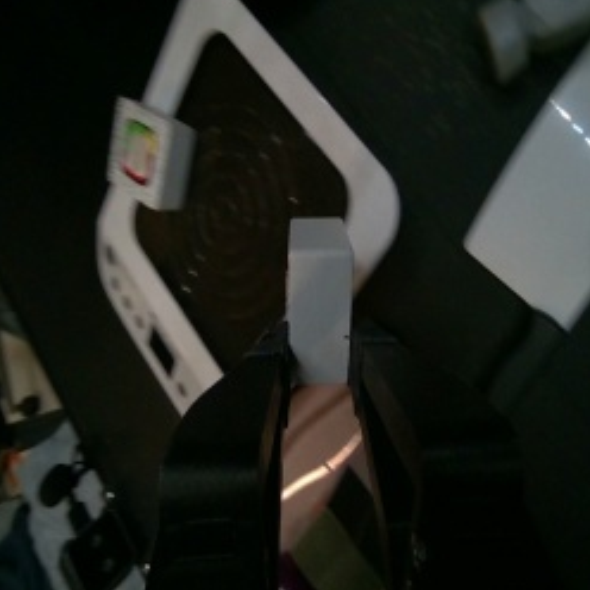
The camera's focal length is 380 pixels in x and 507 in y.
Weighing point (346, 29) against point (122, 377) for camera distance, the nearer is point (346, 29).
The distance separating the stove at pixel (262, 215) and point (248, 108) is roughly 1.8 in.
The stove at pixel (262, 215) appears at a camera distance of 8.4 in.
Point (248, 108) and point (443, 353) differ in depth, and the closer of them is point (443, 353).
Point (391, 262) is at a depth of 7.4 in.
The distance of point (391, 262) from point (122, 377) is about 8.3 in.
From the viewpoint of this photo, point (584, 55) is 5.7 in away.
